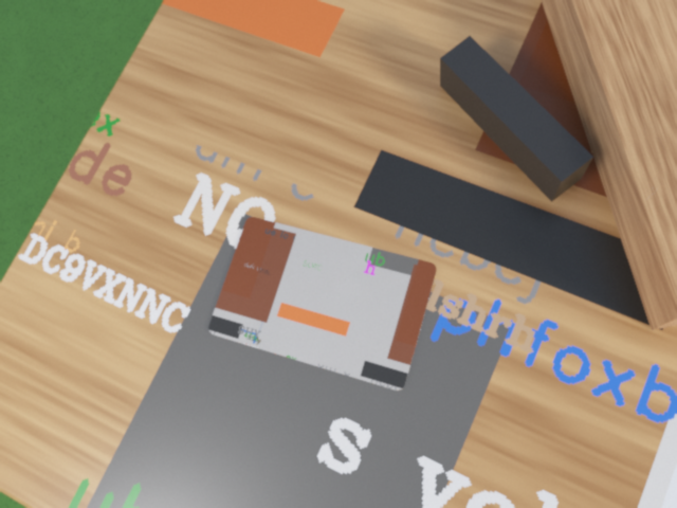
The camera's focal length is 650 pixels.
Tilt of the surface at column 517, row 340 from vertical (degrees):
90
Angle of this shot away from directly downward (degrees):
18
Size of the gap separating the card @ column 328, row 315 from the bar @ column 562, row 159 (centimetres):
5.4
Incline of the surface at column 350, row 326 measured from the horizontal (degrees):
0
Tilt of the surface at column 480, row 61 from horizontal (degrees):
0
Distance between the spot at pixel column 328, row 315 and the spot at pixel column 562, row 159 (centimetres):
11.1
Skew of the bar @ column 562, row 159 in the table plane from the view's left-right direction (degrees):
53
